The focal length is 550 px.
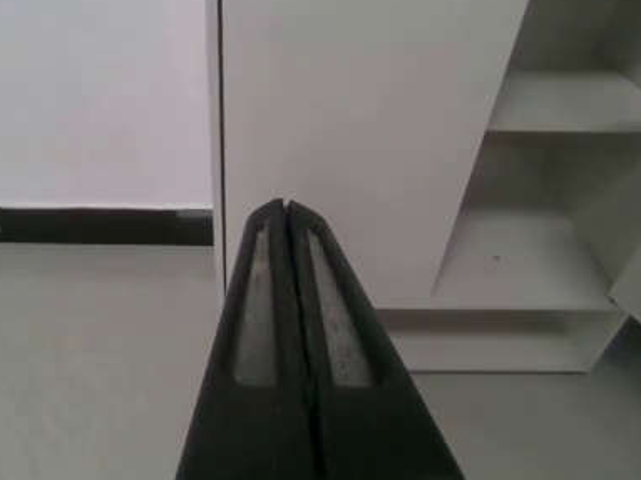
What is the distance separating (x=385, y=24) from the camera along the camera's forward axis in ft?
1.386

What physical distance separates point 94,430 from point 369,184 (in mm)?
422

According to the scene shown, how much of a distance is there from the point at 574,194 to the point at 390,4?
1.461ft

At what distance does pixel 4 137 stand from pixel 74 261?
8.02 inches

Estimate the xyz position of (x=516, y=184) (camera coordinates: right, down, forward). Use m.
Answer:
(0.269, -0.078, 0.807)

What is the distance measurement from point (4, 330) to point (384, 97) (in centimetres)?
57.6

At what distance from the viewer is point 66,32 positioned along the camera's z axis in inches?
24.33

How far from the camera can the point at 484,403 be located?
719 mm

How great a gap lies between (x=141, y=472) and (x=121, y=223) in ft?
1.199

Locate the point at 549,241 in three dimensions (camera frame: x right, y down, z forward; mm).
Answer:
(286, 2, 735)

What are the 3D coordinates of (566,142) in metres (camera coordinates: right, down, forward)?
(0.320, -0.129, 0.767)

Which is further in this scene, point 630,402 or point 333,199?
point 630,402

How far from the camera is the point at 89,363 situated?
661 millimetres

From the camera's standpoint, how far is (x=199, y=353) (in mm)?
700

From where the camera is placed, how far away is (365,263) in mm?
580

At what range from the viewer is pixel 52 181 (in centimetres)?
73.3

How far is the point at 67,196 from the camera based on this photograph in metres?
0.749

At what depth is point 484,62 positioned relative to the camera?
454mm

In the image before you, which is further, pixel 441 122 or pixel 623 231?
pixel 623 231

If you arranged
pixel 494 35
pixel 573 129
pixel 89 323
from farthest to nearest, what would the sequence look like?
pixel 89 323 > pixel 573 129 > pixel 494 35

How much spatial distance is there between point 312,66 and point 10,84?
0.448m

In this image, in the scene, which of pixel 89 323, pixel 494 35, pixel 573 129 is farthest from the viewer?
pixel 89 323
